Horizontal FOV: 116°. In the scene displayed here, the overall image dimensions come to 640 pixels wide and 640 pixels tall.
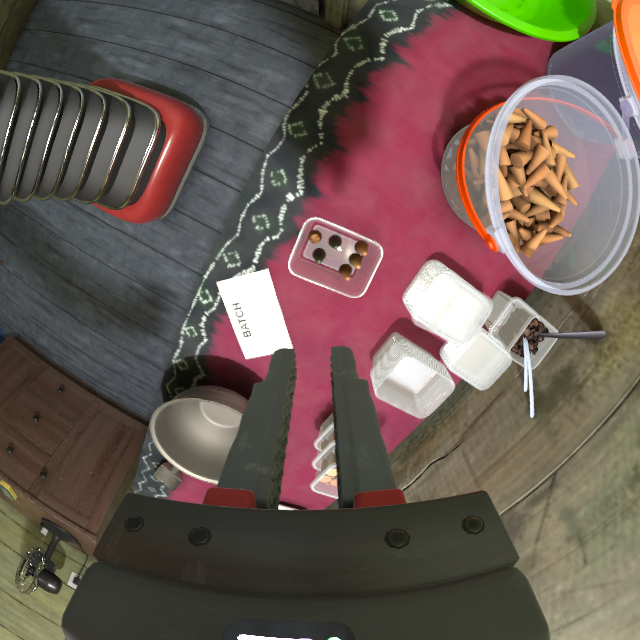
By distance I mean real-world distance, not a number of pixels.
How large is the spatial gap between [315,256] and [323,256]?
1.0 cm

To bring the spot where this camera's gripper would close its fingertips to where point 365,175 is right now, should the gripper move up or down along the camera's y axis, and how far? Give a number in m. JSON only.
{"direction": "up", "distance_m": 0.200}

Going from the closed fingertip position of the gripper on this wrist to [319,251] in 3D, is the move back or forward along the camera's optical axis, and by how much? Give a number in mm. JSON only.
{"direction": "forward", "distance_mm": 223}

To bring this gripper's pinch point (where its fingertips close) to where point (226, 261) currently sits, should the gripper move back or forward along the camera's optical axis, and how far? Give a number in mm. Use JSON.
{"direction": "forward", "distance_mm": 243}

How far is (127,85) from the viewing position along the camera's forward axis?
689 millimetres

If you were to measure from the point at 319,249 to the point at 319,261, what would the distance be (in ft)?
0.107

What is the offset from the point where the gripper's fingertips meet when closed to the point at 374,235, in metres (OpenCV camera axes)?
(0.074, -0.131, 0.228)

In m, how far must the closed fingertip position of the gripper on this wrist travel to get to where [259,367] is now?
0.332

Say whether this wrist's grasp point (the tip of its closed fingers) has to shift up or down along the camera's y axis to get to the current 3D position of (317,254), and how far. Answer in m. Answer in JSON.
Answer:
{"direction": "up", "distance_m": 0.102}

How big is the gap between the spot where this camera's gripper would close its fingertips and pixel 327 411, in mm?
378

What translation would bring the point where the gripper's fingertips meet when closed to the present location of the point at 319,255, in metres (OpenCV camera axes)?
(0.003, -0.100, 0.213)

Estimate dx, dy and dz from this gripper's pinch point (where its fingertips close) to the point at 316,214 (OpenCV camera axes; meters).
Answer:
(-0.001, -0.155, 0.217)

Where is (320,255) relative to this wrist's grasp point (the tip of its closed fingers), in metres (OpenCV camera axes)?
(0.004, -0.100, 0.213)

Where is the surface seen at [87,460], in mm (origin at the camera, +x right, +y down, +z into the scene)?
(-1103, 667, 1116)

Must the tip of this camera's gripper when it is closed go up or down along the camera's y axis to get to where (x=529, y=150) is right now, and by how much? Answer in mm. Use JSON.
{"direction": "up", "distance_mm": 201}

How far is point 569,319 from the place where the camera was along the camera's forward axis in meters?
0.364

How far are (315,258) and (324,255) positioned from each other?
1.7 centimetres

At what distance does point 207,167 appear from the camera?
3.354ft

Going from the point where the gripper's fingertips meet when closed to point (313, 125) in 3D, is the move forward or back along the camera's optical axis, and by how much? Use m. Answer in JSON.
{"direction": "forward", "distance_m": 0.167}

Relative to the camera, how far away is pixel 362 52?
28.9 centimetres
